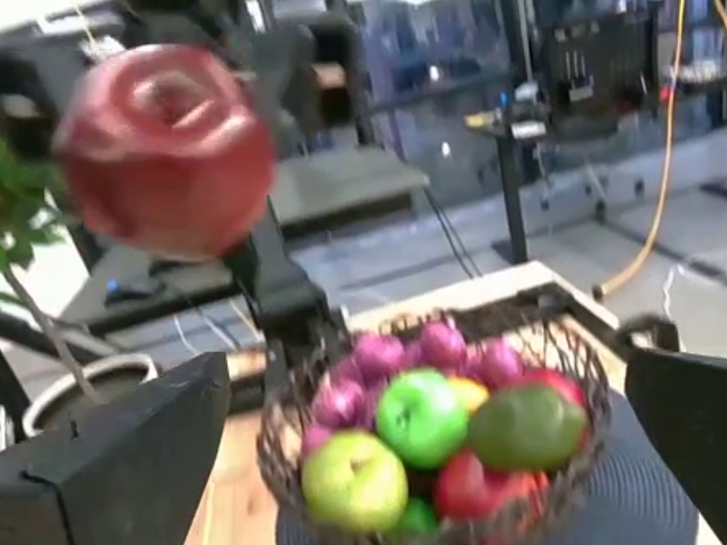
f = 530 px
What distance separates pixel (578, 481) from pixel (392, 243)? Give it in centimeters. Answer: Approximately 328.6 cm
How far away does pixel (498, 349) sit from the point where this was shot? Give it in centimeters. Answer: Approximately 51.2 cm
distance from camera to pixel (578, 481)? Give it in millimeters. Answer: Approximately 359 mm
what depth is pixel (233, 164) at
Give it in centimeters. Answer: Approximately 19.3 cm
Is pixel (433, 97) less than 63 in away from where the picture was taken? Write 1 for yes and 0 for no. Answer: 0
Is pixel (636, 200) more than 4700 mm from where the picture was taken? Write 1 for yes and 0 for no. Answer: 0
